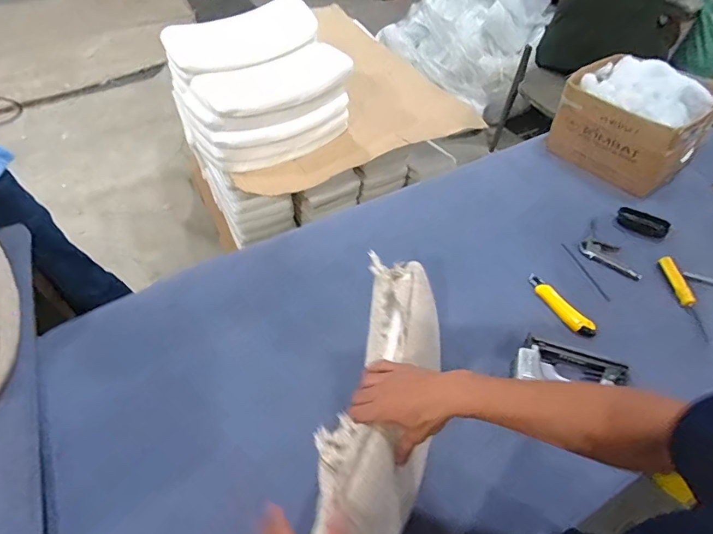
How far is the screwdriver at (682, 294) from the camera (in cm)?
87.6
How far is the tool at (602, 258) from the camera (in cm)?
94.6
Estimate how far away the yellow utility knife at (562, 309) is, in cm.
88.0
